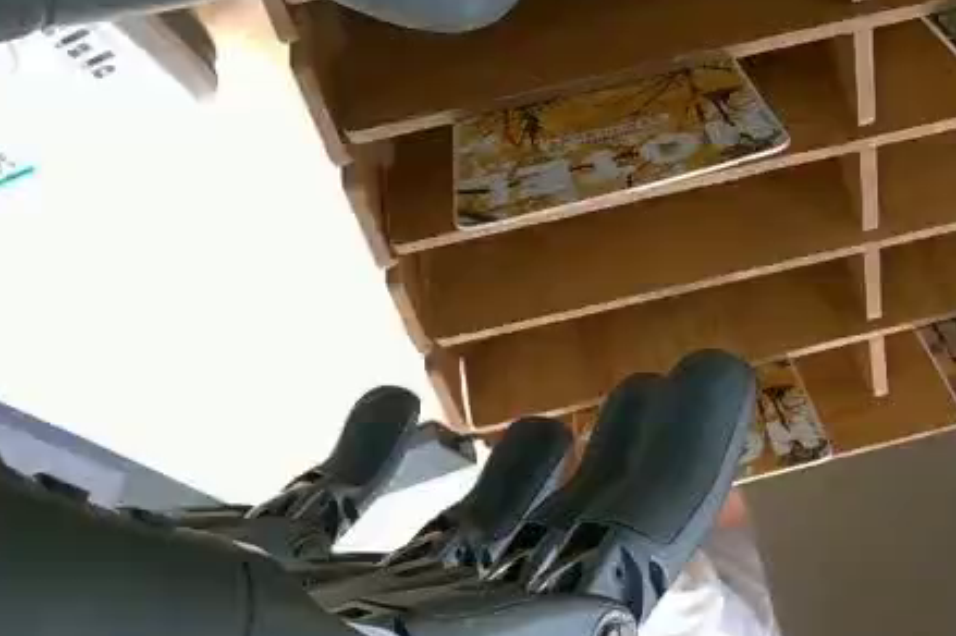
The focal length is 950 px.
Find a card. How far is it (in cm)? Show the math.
Location: (595, 144)
Edges: (454, 180), (763, 102)
Apparent size = √((763 − 454)² + (180 − 102)²) = 319 px
Actual size ≈ 5.3 cm
Distance = focal length × actual size ÷ apparent size = 950 × 5.3 ÷ 319 = 15.8 cm
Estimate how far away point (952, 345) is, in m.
0.21
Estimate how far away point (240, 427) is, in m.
0.49
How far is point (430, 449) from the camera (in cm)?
51.7
